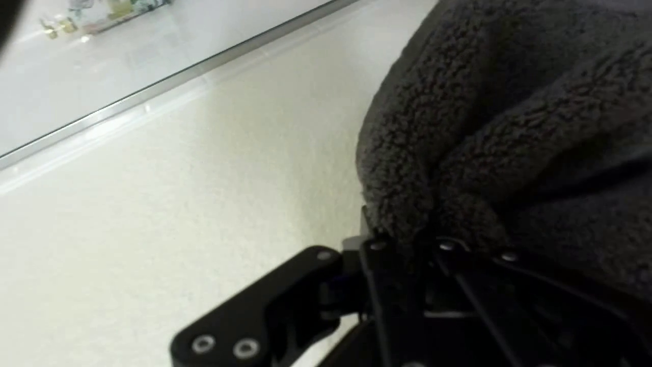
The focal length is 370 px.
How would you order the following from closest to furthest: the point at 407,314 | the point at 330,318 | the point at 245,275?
the point at 407,314
the point at 330,318
the point at 245,275

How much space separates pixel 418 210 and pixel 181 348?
0.305ft

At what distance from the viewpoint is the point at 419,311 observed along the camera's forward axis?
0.288ft

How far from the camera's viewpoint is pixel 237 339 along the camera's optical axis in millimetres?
84

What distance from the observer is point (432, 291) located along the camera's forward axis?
124 mm

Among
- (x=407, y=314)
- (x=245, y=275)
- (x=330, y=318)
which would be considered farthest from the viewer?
(x=245, y=275)

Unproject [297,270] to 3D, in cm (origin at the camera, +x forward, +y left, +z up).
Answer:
(11.1, 0.9, -2.5)

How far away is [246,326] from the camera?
88mm

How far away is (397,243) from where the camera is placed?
136 mm

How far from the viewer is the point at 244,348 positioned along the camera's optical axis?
8.5cm

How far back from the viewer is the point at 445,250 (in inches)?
4.91

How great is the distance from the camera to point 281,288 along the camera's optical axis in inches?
4.01

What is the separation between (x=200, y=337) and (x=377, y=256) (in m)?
0.06

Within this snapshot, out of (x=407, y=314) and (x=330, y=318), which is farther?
(x=330, y=318)

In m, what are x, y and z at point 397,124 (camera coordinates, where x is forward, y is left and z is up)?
(0.144, -0.027, 0.023)

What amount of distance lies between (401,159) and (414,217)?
0.075 feet

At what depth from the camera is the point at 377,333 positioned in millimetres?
86

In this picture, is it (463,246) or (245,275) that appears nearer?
(463,246)

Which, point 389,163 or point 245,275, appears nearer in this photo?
point 389,163

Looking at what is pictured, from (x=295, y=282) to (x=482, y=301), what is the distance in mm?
49

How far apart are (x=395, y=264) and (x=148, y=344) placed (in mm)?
317

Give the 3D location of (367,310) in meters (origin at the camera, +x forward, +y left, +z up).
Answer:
(0.109, -0.012, -0.036)
